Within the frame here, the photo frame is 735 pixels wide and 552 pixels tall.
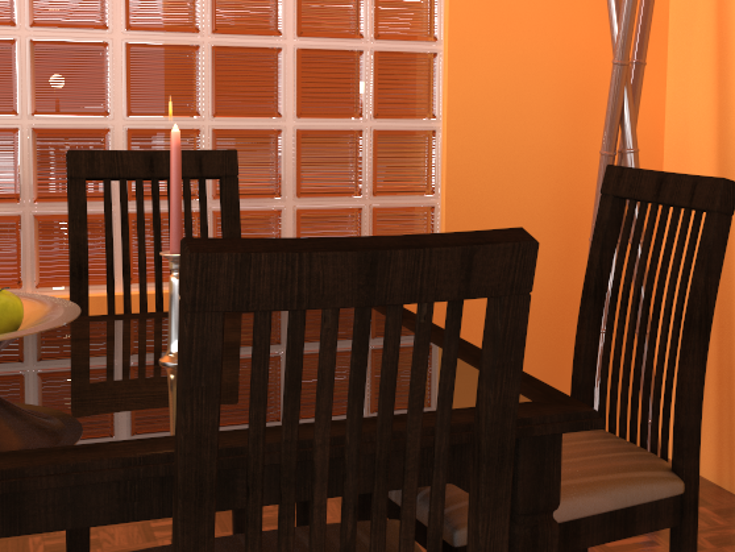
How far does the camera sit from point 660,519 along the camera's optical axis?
1.56 meters

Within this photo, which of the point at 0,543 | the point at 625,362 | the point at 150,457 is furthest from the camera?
the point at 0,543

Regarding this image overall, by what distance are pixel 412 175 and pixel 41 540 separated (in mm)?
1095

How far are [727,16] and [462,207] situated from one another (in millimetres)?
746

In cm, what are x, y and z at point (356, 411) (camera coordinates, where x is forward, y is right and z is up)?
(94, -1, -11)

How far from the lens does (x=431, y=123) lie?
2.68m

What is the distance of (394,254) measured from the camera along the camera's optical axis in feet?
2.89

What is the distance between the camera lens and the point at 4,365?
1.44m

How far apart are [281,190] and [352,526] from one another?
5.48 ft

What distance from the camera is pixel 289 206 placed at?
8.55 ft

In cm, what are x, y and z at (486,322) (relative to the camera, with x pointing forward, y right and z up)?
(97, 10, -4)

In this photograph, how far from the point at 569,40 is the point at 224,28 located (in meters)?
0.82

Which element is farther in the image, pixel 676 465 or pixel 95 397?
pixel 676 465

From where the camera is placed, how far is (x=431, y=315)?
3.05 feet

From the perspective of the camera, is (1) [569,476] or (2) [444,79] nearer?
(1) [569,476]

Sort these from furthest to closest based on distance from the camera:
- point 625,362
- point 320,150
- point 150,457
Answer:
point 320,150, point 625,362, point 150,457

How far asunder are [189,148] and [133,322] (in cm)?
89

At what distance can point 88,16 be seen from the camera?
7.92 feet

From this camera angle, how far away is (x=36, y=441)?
1.14 meters

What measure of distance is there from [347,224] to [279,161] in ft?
0.70

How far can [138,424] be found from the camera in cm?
119

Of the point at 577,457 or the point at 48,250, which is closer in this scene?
the point at 577,457

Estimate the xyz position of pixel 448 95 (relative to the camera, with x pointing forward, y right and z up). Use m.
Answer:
(2.66, 0.19, 0.41)
